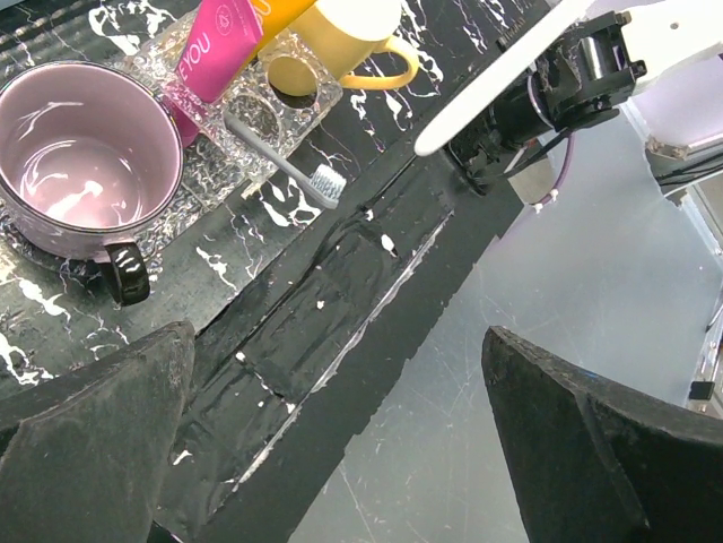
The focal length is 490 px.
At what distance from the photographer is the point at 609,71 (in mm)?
426

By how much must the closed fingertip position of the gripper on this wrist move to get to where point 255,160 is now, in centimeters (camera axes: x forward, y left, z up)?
(14.1, 5.5, 8.6)

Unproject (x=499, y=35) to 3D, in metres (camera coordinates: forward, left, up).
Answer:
(0.596, -0.166, 0.285)

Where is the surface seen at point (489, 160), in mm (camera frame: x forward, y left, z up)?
(520, -134, 117)

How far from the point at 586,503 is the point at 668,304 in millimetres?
719

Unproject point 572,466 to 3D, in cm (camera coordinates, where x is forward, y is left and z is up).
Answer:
(9.3, -4.0, -3.7)

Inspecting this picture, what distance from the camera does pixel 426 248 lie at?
0.46 meters

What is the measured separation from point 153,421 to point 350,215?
1.077 feet

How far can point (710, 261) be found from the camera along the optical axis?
792 millimetres

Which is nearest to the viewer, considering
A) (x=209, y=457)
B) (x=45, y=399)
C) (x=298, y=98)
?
(x=45, y=399)

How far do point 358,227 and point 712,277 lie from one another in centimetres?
66.2

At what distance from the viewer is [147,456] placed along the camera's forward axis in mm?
111

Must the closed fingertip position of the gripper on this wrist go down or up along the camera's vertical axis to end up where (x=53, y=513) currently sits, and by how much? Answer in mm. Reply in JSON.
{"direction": "down", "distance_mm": 20}

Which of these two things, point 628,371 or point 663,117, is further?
point 663,117

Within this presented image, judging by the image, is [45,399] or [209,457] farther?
[209,457]

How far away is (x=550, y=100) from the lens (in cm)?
47.0

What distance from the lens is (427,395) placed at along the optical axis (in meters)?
0.43

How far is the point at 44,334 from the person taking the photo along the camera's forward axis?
283 mm

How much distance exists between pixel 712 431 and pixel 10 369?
1.065 ft

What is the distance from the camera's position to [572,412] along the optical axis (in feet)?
0.30

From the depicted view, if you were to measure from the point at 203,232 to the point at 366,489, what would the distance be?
0.23m

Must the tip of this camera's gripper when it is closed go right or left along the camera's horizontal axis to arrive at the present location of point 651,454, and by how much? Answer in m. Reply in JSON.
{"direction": "right", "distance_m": 0.049}

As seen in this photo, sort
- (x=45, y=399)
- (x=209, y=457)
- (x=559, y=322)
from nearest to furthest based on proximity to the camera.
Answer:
(x=45, y=399)
(x=209, y=457)
(x=559, y=322)

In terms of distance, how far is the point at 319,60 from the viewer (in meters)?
0.33

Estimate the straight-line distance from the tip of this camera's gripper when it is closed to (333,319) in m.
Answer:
0.25

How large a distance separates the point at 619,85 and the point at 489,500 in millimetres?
385

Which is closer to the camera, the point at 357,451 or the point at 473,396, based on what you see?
the point at 357,451
